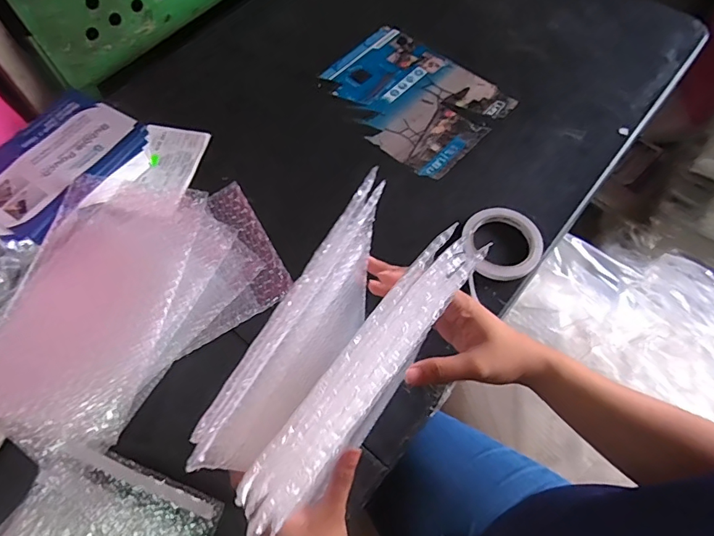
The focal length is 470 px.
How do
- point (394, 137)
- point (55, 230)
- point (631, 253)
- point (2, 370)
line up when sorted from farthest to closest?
point (631, 253) > point (394, 137) > point (55, 230) > point (2, 370)

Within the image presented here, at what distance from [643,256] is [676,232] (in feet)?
0.454

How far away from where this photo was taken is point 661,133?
1554mm

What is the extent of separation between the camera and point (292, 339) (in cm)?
30.8

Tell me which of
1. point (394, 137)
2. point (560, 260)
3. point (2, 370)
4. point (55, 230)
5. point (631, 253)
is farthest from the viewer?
point (631, 253)

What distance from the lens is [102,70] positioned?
0.873m

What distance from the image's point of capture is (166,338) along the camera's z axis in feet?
1.757

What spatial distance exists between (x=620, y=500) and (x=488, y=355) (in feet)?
0.460

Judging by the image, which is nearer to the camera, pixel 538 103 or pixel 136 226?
pixel 136 226

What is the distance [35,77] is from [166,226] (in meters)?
0.498

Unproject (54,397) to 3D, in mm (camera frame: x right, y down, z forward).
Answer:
(-320, 137, 496)

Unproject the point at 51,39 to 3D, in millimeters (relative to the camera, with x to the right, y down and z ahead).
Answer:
(-509, -380, 779)

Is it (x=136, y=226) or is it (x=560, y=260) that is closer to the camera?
(x=136, y=226)

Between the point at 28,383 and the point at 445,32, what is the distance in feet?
2.655

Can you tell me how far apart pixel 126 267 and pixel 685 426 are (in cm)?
57.6

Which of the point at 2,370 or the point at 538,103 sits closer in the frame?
the point at 2,370

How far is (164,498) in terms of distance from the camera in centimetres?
45.0

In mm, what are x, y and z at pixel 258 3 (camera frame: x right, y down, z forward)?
(-192, -514, 908)

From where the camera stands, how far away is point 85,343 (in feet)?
1.703

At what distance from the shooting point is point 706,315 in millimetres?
712

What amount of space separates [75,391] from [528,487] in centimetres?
49.5

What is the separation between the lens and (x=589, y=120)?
0.711 m

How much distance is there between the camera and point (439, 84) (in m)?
0.750
